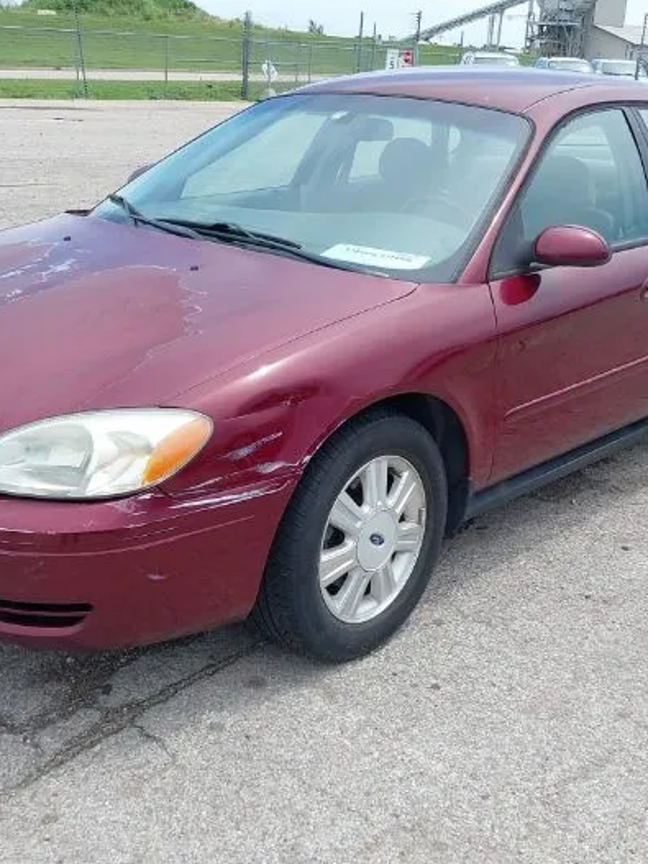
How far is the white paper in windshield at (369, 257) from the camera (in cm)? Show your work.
Opposite edges: (326, 249), (426, 265)
Actual size ≈ 30.2 cm
Size in the image = sqrt((426 - 326)^2 + (265 - 249)^2) = 101 px
Focal length ≈ 1180 px
Distance from the camera = focal length * actual size / size in the image = 1180 * 30.2 / 101 = 352.8 cm
